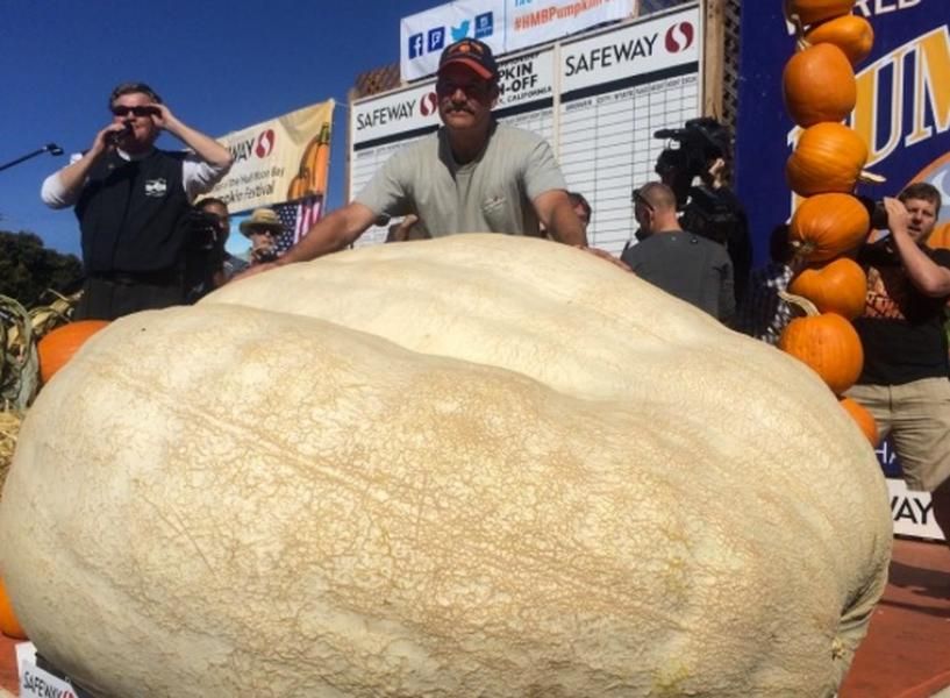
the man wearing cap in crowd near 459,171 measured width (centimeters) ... 58.8
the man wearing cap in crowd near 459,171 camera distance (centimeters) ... 483.3
